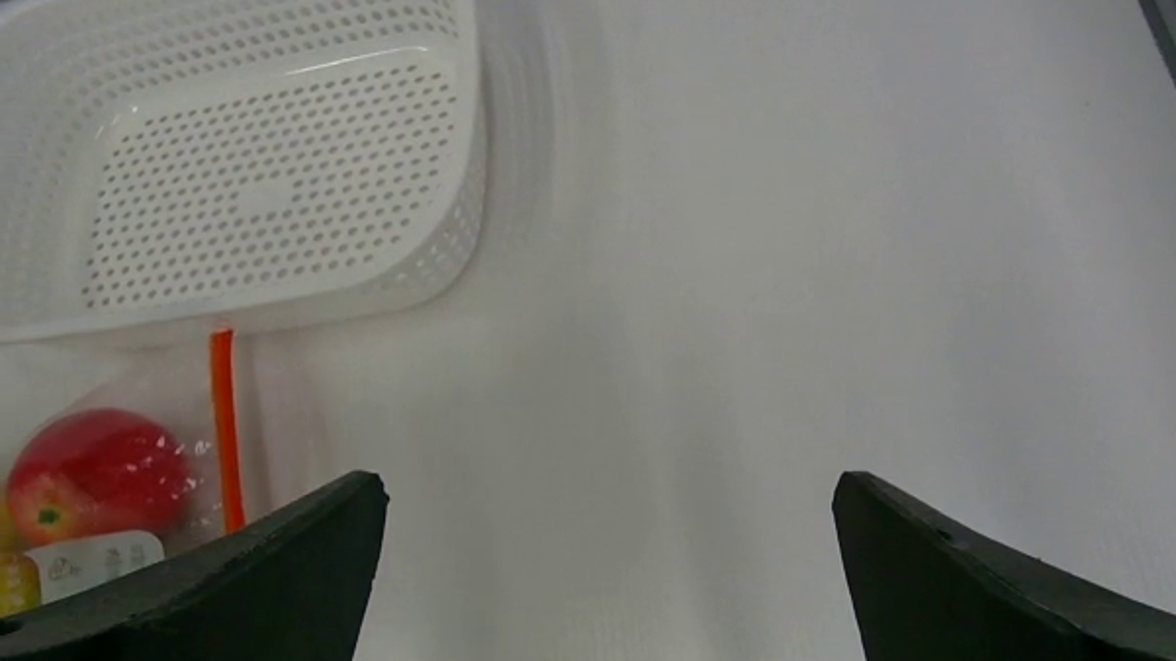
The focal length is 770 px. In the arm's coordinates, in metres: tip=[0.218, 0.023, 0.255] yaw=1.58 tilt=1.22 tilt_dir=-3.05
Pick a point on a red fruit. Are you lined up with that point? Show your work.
Red fruit: at (102, 472)
Where the gripper would land if lowered straight down: (714, 585)
Gap right in the picture ≈ -0.307 m
Gap up in the picture ≈ 0.054 m
Picture right, in the arm's axes = (cos(yaw), sin(yaw)) = (cos(1.58), sin(1.58)) = (-0.009, 1.000)
Picture up, in the arm's axes = (-sin(yaw), cos(yaw)) = (-1.000, -0.009)
Move = gap right × picture right + gap up × picture up = -0.307 × (-0.009, 1.000) + 0.054 × (-1.000, -0.009) = (-0.051, -0.307) m
Goal = tip + move = (0.218, 0.023) + (-0.051, -0.307) = (0.167, -0.284) m
Length of the move = √((-0.051)² + (-0.307)²) = 0.311 m
Lined up (within 0.02 m)? 0.311 ≥ 0.02, so no
